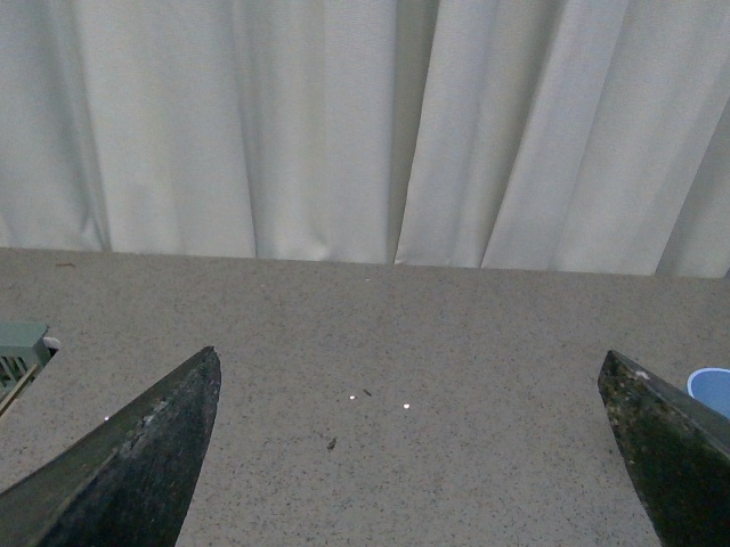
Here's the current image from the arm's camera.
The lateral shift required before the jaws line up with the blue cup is 27.3 centimetres right.
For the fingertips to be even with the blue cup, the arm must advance 19.8 centimetres.
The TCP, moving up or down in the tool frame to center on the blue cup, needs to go 19.2 centimetres down.
